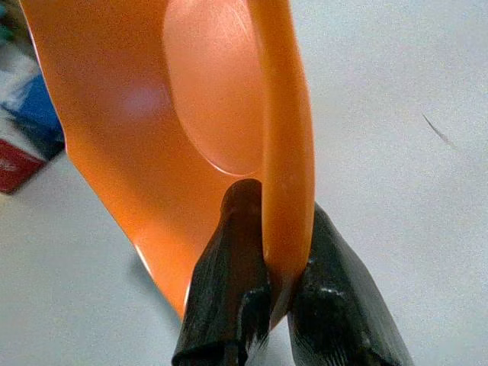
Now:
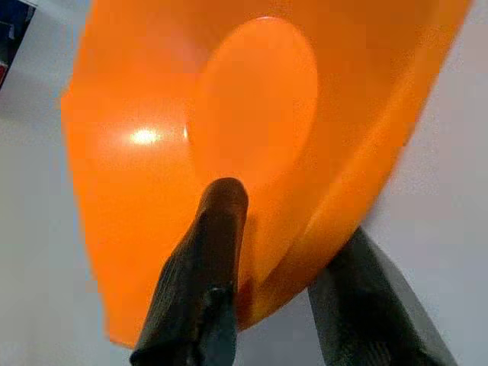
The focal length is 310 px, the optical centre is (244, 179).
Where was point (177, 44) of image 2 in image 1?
hidden
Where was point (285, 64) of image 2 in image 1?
hidden
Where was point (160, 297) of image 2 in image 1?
on the gripper
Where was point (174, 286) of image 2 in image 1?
on the gripper
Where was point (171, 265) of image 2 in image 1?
on the gripper
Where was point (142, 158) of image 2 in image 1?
hidden
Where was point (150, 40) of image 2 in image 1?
hidden
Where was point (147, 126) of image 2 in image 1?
hidden
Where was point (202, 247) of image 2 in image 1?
on the gripper
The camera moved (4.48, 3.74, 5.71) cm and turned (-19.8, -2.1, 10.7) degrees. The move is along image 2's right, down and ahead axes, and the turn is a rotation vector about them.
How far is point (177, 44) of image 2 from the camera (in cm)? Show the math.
Match in image 1: hidden, so can't triangulate
Depth by eye ≈ 18.1 cm
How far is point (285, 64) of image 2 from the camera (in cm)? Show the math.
Match in image 1: hidden, so can't triangulate
Depth by eye ≈ 14.4 cm
